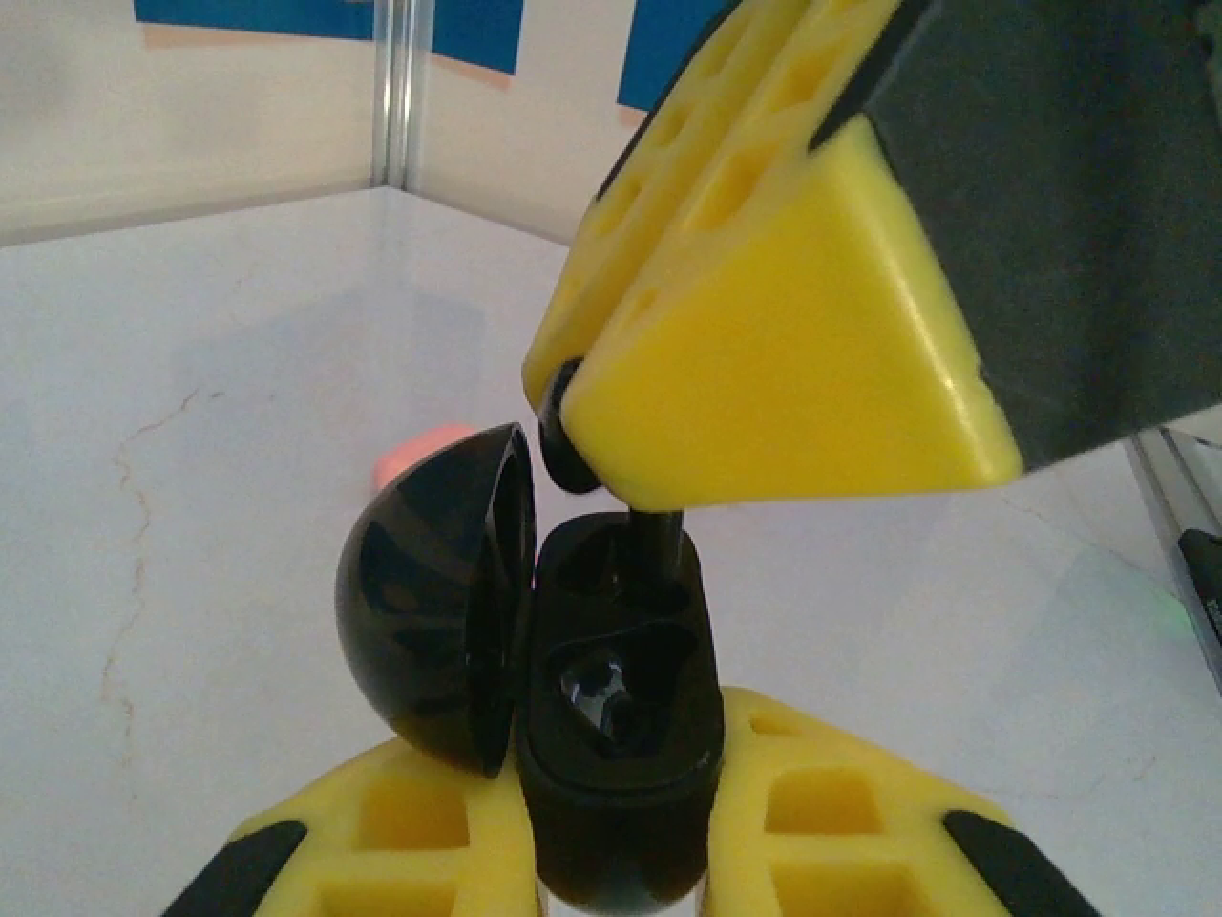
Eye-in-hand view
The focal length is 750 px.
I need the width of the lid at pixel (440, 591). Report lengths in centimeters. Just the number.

2.0

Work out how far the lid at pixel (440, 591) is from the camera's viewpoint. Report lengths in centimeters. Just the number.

6.5

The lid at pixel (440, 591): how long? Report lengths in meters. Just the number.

0.030

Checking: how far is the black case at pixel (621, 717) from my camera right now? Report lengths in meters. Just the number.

0.076

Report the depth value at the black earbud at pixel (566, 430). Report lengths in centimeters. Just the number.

7.8

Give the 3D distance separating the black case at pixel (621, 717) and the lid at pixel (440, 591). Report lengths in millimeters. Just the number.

24

